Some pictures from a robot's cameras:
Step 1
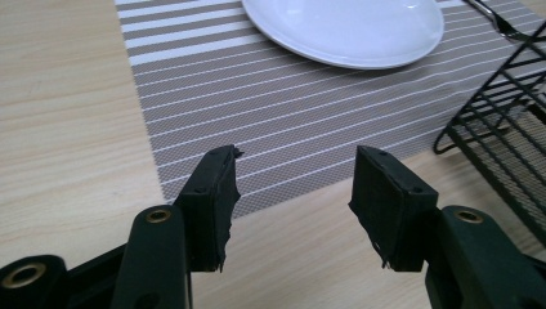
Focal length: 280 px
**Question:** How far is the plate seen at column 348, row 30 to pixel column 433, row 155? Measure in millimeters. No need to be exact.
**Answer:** 145

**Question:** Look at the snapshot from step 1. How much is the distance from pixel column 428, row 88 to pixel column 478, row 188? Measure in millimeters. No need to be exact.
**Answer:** 96

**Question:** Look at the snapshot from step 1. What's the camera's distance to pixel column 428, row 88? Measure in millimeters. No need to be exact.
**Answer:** 245

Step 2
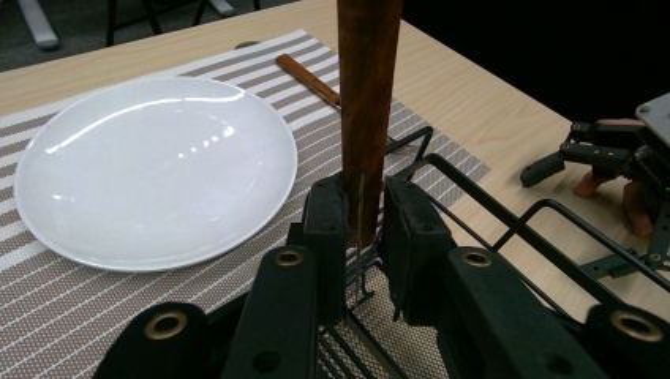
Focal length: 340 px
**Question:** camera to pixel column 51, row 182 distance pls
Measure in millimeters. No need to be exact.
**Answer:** 248

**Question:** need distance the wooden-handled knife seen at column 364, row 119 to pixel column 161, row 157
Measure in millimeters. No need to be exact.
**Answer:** 256

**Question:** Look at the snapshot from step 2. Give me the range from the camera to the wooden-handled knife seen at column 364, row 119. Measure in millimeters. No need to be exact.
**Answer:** 78

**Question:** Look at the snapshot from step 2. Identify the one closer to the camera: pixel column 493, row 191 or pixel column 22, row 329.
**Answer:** pixel column 22, row 329

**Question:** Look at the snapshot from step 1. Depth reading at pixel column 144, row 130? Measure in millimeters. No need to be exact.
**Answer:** 196

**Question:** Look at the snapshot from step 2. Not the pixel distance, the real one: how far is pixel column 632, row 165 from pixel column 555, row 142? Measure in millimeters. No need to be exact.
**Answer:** 115

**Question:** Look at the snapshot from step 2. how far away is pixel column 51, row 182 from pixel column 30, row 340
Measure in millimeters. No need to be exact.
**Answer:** 111

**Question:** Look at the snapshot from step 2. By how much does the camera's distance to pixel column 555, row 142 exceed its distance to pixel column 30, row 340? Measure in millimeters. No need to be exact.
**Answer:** 193

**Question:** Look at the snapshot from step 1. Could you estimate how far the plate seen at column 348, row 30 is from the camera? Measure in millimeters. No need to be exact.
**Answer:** 272

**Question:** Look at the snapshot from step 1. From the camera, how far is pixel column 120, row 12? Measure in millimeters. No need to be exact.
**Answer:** 264

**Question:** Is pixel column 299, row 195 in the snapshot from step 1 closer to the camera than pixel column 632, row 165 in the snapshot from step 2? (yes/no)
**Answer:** Yes.

